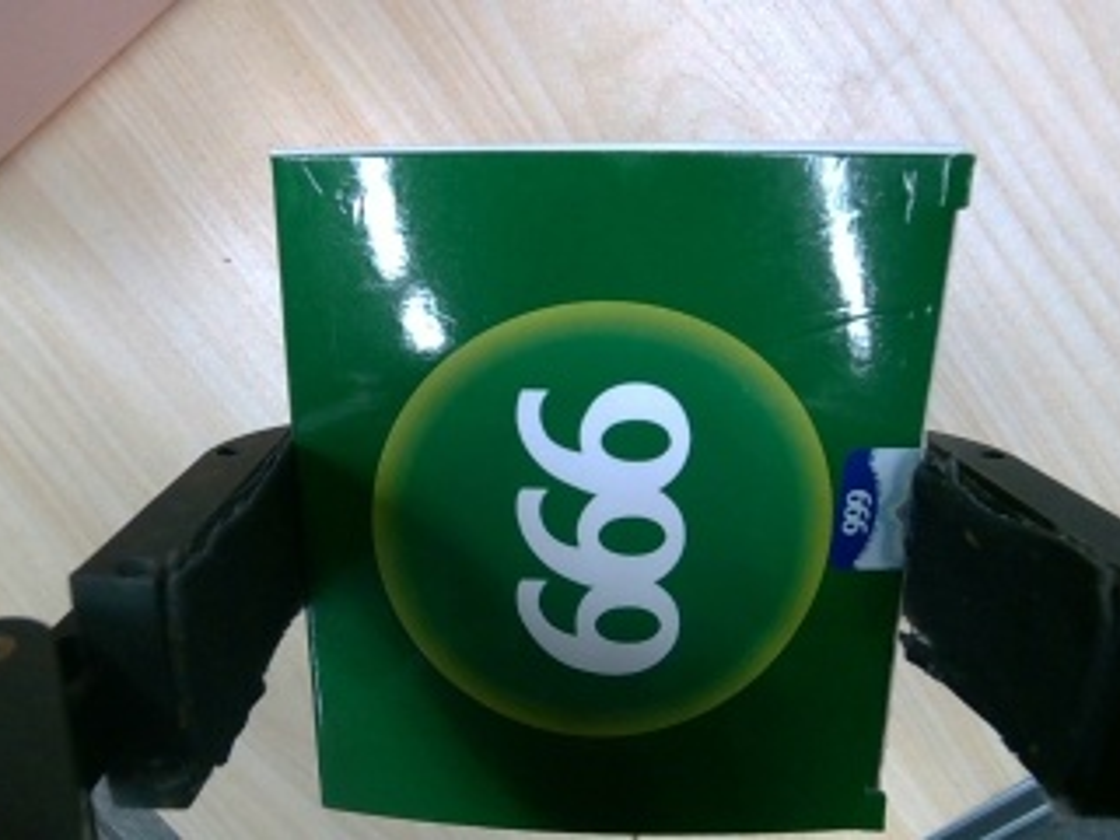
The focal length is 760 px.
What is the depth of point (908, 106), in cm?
19.0
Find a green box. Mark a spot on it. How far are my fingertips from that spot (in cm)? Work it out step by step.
Where the fingertips would meet: at (587, 463), depth: about 11.2 cm
Green box: at (614, 330), depth: about 8.1 cm
Forward = object depth - fingertip depth = 8.1 - 11.2 = -3.1 cm
Right of the fingertips: about 0.0 cm
Down from the fingertips: about -1.6 cm
Straight-line distance = sqrt(forward^2 + right^2 + down^2) = sqrt((-3.1)^2 + 0.0^2 + (-1.6)^2) = 3.5 cm
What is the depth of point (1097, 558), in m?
0.06
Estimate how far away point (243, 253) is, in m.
0.20
